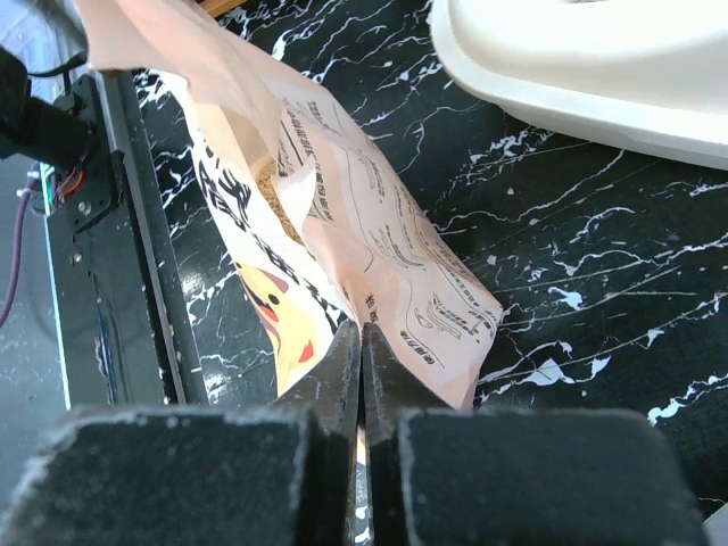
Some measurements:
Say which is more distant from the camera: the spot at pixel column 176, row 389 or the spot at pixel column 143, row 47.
The spot at pixel column 176, row 389
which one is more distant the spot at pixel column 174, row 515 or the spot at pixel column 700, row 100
The spot at pixel column 700, row 100
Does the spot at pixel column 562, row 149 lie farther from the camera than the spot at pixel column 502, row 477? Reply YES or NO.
YES
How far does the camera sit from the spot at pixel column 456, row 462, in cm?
3.2 centimetres
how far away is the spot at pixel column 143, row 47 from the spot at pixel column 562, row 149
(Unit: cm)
25.6 centimetres
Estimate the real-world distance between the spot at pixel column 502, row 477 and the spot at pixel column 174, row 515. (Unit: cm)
2.2 centimetres
